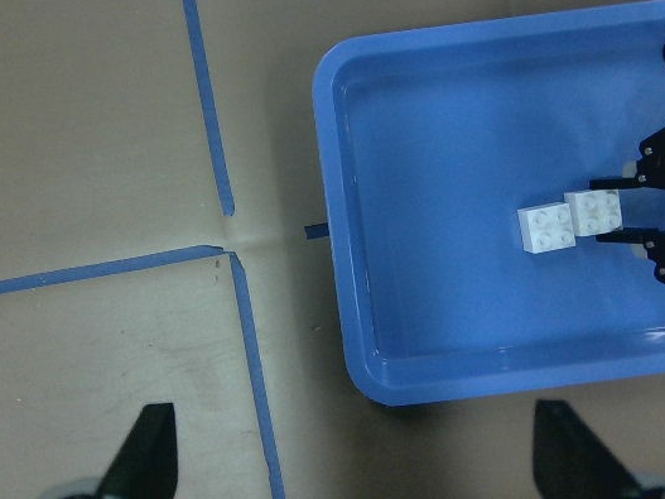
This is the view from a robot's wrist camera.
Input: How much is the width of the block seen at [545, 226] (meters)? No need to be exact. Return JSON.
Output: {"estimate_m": 0.04}
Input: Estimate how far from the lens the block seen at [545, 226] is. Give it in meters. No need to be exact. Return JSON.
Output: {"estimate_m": 0.43}
